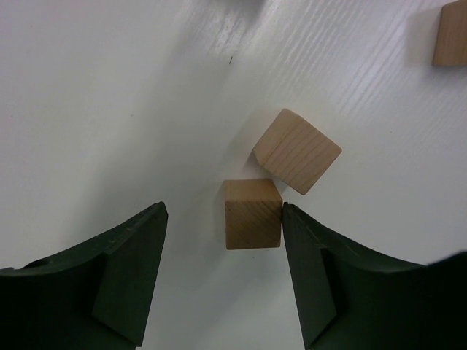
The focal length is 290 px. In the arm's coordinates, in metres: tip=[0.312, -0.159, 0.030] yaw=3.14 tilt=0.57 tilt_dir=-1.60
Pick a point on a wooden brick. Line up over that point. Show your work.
Wooden brick: pixel (451, 41)
Spot straight below the gripper: (223, 210)
Offset right in the image ~ 0.116 m
Offset up in the image ~ 0.082 m
Image right, in the arm's axes = (cos(yaw), sin(yaw)) = (cos(3.14), sin(3.14)) = (-1.000, 0.002)
Image up, in the arm's axes = (-sin(yaw), cos(yaw)) = (-0.002, -1.000)
Move = offset right * image right + offset up * image up = 0.116 * (-1.000, 0.002) + 0.082 * (-0.002, -1.000) = (-0.116, -0.082) m
Target = tip + move = (0.312, -0.159) + (-0.116, -0.082) = (0.196, -0.241) m
Length of the move = sqrt((-0.116)**2 + (-0.082)**2) = 0.142 m
Lined up before moving (within 0.02 m)? 0.142 >= 0.02, so no
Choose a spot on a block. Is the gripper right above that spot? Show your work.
Block: pixel (294, 151)
Spot straight below the gripper: (223, 210)
Offset right in the image ~ 0.035 m
Offset up in the image ~ 0.031 m
Image right, in the arm's axes = (cos(yaw), sin(yaw)) = (cos(3.14), sin(3.14)) = (-1.000, 0.002)
Image up, in the arm's axes = (-sin(yaw), cos(yaw)) = (-0.002, -1.000)
Move = offset right * image right + offset up * image up = 0.035 * (-1.000, 0.002) + 0.031 * (-0.002, -1.000) = (-0.035, -0.031) m
Target = tip + move = (0.312, -0.159) + (-0.035, -0.031) = (0.277, -0.190) m
Length of the move = sqrt((-0.035)**2 + (-0.031)**2) = 0.047 m
Lined up (within 0.02 m)? 0.047 >= 0.02, so no
